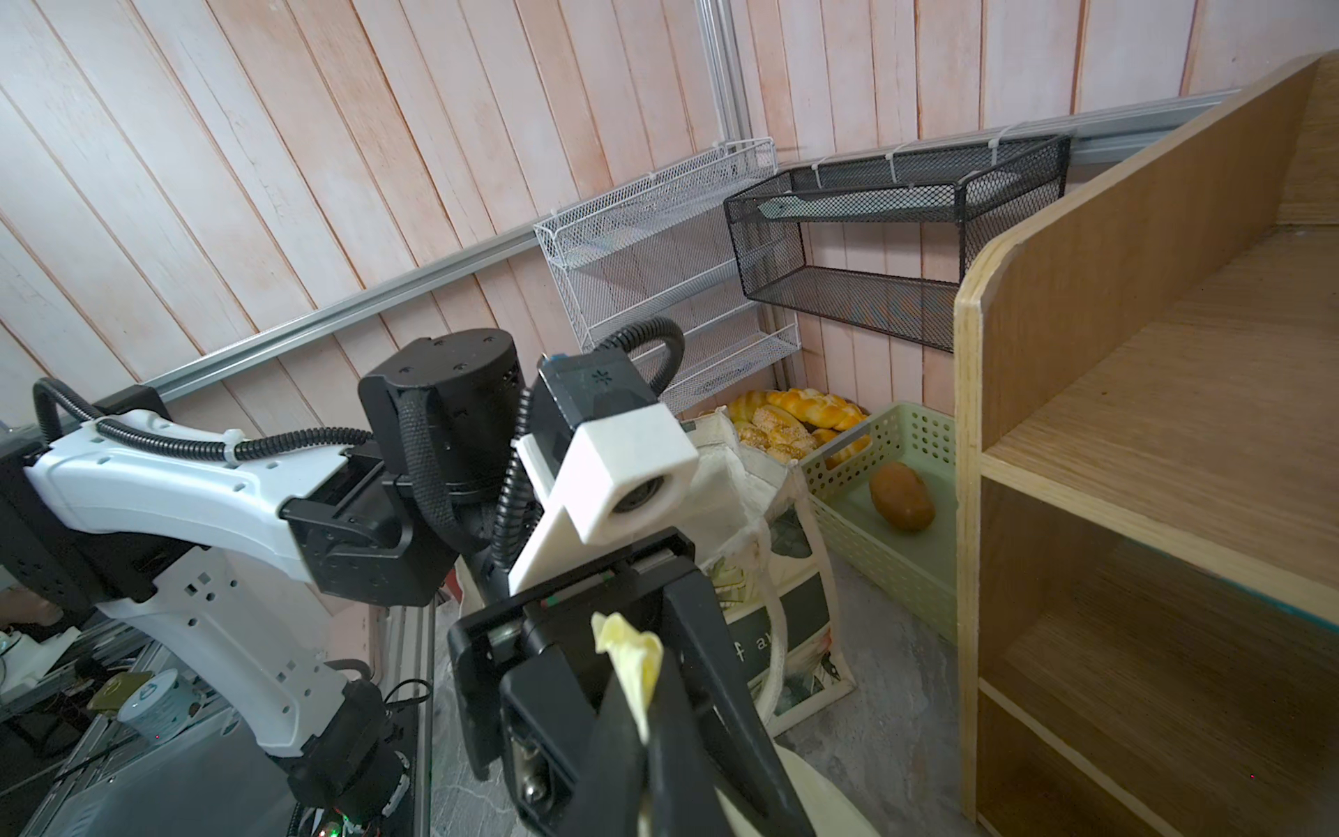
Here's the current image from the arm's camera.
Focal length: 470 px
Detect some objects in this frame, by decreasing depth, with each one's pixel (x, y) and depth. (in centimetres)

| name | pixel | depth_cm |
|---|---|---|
| yellow bread loaf | [742, 409] | 84.0 |
| yellow bread loaf | [819, 409] | 73.1 |
| brown bread roll | [770, 419] | 73.0 |
| yellow bread loaf | [780, 427] | 70.2 |
| brown bread roll | [899, 493] | 55.7 |
| green plastic basket | [917, 571] | 43.9 |
| white tote bag | [750, 519] | 33.2 |

